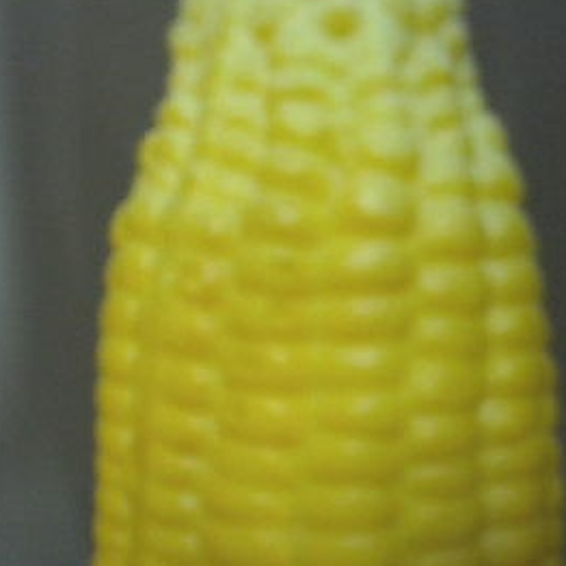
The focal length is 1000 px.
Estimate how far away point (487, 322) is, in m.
0.089
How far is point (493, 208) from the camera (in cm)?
9.0
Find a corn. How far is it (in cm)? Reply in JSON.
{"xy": [325, 415], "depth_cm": 8.6}
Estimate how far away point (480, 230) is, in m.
0.089
